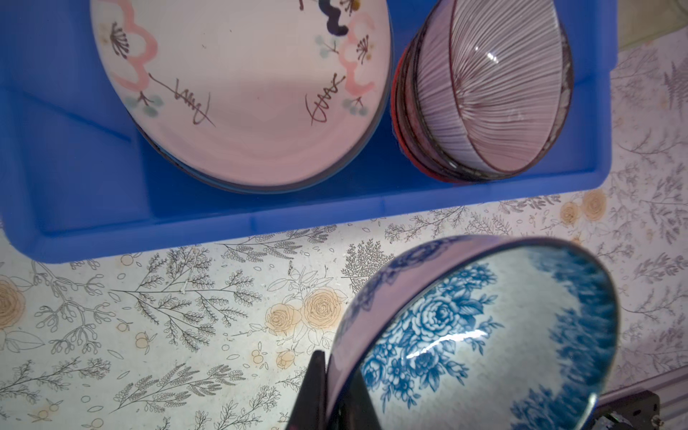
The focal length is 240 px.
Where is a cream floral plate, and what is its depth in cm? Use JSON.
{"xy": [252, 85], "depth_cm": 18.4}
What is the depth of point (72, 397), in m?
0.204
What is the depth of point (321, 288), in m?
0.241
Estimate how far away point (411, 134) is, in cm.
16.7
